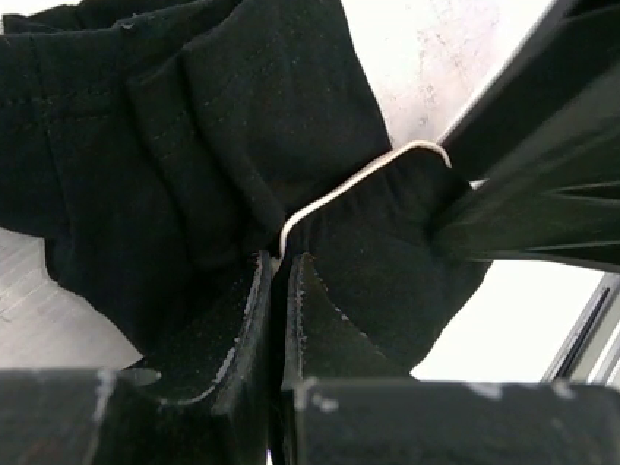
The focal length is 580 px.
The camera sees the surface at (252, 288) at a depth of 114 millimeters.
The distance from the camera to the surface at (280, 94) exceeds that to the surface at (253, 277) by 27 millimeters.
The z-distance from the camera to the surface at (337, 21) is 162 millimeters.
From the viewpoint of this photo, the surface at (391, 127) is 194 millimeters away.
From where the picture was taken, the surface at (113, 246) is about 127 millimeters away.
